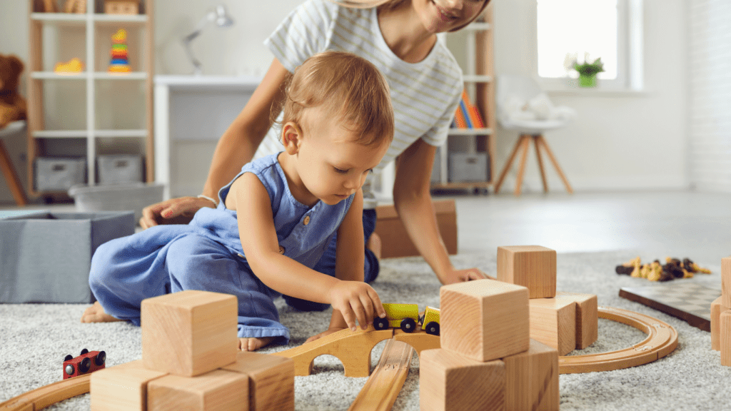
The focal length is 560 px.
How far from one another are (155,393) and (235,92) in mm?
3302

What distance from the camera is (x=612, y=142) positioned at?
4.18 meters

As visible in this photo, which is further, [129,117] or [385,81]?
[129,117]

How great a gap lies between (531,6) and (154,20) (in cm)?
251

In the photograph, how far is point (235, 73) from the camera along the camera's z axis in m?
3.58

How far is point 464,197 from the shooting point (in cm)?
351

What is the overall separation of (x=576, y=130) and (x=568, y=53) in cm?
56

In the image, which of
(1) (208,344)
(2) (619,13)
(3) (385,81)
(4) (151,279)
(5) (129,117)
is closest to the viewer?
(1) (208,344)

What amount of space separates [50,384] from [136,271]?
12.1 inches

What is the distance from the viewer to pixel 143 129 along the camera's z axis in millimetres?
3555

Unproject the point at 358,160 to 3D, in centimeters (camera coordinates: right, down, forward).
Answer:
(-1, -5, 64)

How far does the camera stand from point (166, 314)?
437mm

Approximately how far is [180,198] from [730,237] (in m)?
1.65

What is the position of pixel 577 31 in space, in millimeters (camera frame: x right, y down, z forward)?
(1551, -1270, 4109)

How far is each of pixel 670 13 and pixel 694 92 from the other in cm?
60

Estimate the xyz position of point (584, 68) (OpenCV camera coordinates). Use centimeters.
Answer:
(152, -96, 391)

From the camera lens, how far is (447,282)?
0.96m

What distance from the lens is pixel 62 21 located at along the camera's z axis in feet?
10.3

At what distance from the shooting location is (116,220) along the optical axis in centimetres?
103

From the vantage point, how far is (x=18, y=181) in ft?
10.2

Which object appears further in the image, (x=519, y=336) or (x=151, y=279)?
(x=151, y=279)

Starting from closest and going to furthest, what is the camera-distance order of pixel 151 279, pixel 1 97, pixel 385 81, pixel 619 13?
1. pixel 385 81
2. pixel 151 279
3. pixel 1 97
4. pixel 619 13

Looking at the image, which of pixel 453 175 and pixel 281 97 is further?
pixel 453 175
